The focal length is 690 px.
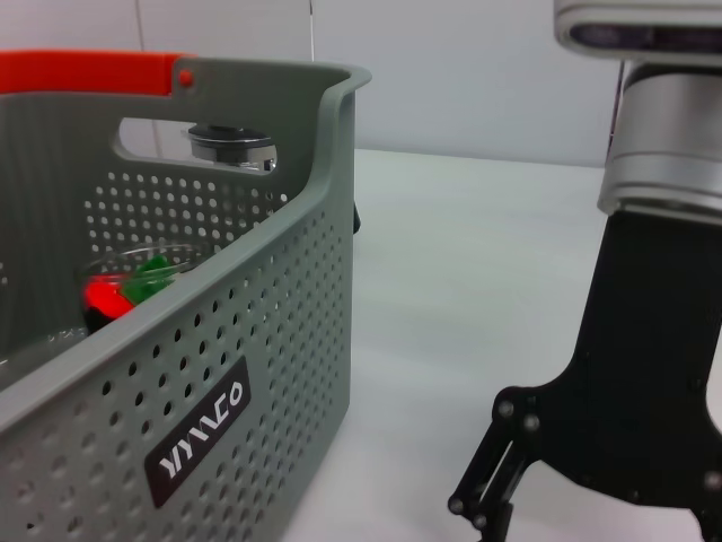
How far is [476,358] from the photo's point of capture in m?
0.446

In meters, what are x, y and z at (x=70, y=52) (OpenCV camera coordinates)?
(-0.165, -0.130, 0.405)

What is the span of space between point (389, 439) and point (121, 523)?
19.7 cm

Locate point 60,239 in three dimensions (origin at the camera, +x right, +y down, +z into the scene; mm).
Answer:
(-187, -23, 443)

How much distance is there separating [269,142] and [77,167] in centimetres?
15.3

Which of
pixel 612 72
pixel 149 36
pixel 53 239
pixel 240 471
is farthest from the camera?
pixel 612 72

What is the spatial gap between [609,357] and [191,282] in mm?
139

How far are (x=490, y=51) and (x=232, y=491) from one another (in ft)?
2.219

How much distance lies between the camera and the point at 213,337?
22.9 centimetres

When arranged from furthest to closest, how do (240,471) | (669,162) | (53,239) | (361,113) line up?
(361,113) → (53,239) → (240,471) → (669,162)

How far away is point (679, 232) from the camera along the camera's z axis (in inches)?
8.58

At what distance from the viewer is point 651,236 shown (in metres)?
0.222

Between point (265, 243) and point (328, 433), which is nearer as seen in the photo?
point (265, 243)

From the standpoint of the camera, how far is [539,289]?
1.738 feet

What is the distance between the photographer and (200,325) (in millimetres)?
221

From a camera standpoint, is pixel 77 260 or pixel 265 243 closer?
pixel 265 243

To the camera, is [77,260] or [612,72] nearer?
[77,260]

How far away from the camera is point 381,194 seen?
2.409ft

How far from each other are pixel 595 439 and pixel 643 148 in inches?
3.83

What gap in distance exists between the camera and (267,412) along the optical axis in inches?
10.82

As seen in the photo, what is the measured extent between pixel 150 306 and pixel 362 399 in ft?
0.763

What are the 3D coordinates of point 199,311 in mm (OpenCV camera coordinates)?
(-49, 11, 219)

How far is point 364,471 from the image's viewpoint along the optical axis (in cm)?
35.4
